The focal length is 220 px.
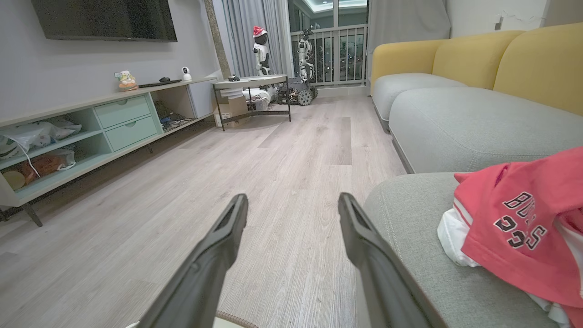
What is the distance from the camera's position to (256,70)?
346.4cm

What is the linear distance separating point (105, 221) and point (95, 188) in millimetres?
507

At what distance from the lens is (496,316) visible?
22.4 centimetres

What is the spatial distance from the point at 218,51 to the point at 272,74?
3.476ft

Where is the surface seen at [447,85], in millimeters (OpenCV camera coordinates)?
(1062, -534, 1535)

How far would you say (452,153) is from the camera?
0.680 metres

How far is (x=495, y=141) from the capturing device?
627 millimetres

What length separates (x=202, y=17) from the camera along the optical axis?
270.2 centimetres

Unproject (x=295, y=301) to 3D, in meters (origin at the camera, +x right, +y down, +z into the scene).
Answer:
(0.013, 0.382, 0.629)

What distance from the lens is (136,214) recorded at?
110.5cm

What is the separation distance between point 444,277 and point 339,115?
2285 mm

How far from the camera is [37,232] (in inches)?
41.36

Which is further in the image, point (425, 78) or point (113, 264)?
point (425, 78)

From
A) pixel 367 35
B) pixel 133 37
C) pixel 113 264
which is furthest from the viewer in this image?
pixel 367 35

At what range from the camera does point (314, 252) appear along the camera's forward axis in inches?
30.73

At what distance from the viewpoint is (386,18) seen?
2.995 m

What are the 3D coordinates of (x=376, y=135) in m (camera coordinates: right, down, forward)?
(0.662, -0.217, 1.760)

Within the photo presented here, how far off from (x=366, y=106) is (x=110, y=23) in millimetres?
2516

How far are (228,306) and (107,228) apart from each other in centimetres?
78.0

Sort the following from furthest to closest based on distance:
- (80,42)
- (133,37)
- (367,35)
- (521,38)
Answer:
1. (367,35)
2. (133,37)
3. (80,42)
4. (521,38)

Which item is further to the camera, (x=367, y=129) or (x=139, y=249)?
(x=367, y=129)

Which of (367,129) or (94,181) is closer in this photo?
(94,181)

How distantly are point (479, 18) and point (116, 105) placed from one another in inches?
121.10
